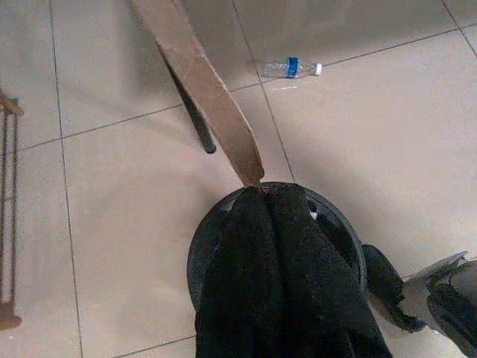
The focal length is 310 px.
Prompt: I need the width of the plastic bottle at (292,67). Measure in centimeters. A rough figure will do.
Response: around 5 centimeters

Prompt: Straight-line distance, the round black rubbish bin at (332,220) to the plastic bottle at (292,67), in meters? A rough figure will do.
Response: around 0.43 meters

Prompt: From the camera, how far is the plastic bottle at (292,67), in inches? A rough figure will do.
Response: around 29 inches

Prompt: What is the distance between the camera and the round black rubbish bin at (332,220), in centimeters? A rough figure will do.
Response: around 46 centimeters

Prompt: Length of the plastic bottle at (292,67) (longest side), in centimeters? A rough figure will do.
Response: around 14 centimeters

